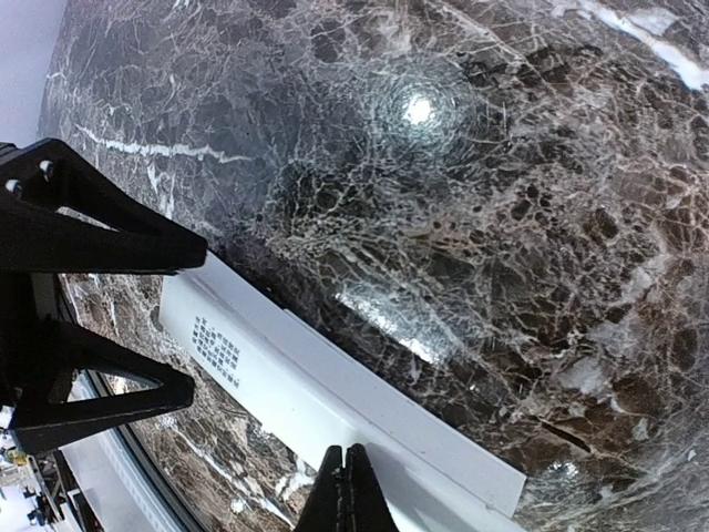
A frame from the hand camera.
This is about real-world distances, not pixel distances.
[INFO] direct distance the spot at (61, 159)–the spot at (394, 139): 11.3 centimeters
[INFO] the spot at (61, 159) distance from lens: 10.3 centimeters
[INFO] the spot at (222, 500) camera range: 19.3 centimeters
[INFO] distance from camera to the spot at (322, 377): 10.8 centimeters
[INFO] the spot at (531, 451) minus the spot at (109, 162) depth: -14.0 centimeters
